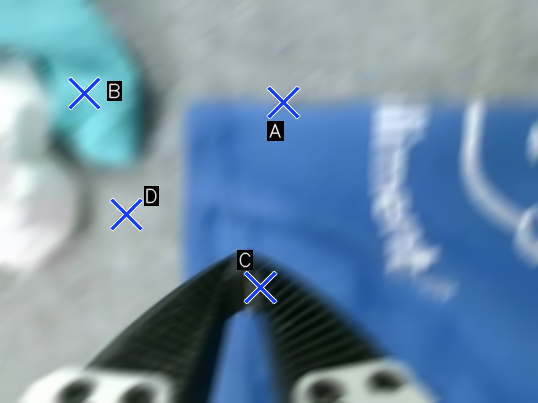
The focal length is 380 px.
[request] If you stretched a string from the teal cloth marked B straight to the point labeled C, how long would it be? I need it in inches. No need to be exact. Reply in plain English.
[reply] In the real scene, the teal cloth marked B and the point labeled C are separated by 5 inches, point to point.
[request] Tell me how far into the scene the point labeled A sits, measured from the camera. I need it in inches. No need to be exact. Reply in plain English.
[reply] In camera coordinates, the point labeled A has a depth of 6 inches.
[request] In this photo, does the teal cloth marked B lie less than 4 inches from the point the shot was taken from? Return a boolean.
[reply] False
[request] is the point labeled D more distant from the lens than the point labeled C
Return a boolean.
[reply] True
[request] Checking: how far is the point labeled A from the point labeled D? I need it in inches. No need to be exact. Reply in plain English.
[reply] In the real scene, the point labeled A and the point labeled D are separated by 3 inches, point to point.
